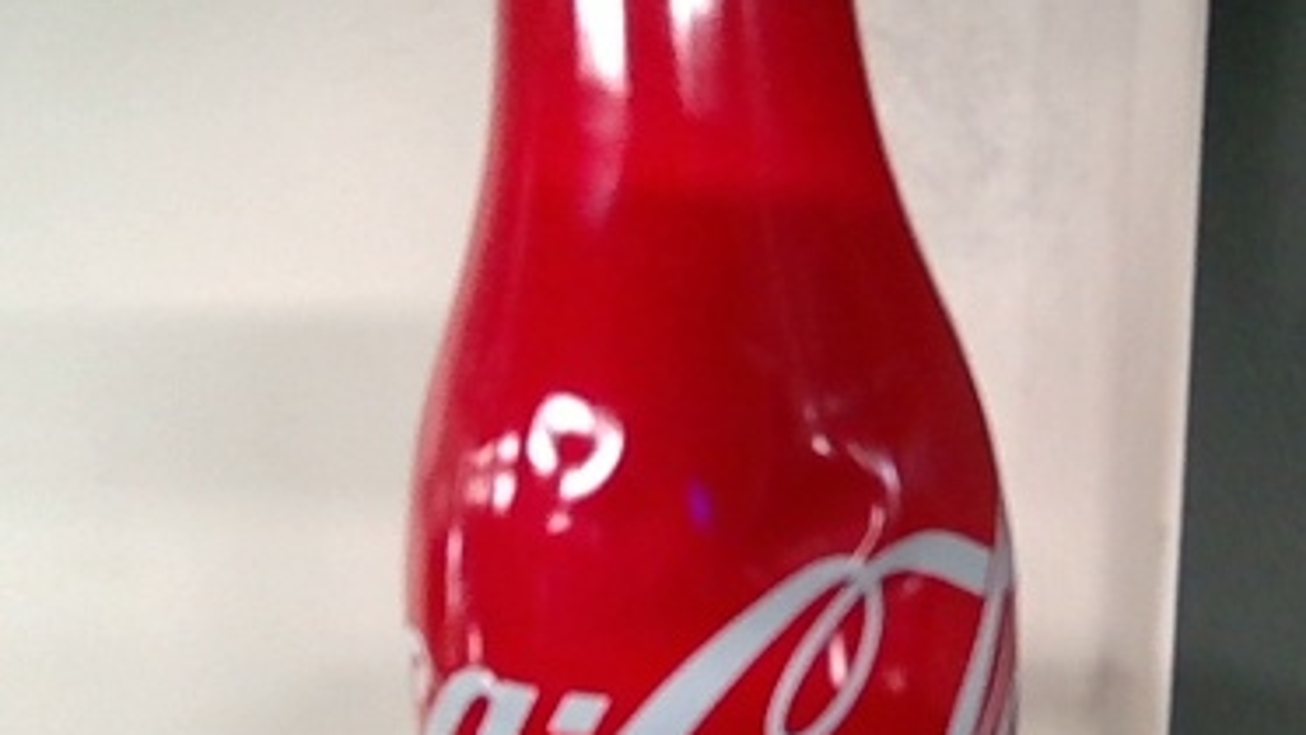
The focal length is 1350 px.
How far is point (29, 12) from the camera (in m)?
0.233
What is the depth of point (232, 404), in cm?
23.4
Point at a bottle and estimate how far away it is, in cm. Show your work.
Position in the image: (716, 561)
Edge pixels: (438, 357), (956, 348)
Span in pixels = √((956 − 438)² + (357 − 348)²) = 518 px
True span ≈ 4.0 cm
Distance from the camera = focal length × true span / span in pixels = 1350 × 4.0 / 518 = 10.4 cm
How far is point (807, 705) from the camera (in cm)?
9.8
